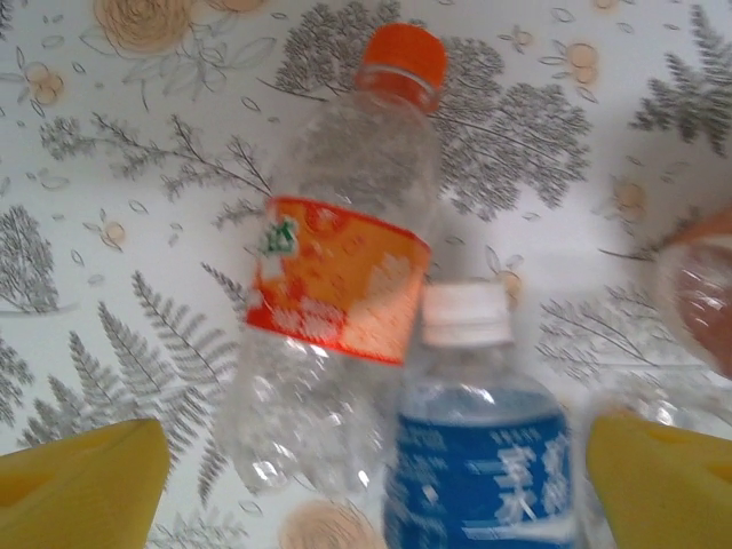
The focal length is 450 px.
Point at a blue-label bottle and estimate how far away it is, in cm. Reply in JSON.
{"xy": [480, 469], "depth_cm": 12.5}
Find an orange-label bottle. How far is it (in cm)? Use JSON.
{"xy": [337, 280], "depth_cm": 12.9}
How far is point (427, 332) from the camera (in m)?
0.15
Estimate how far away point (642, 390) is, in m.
0.18
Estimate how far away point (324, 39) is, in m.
0.18
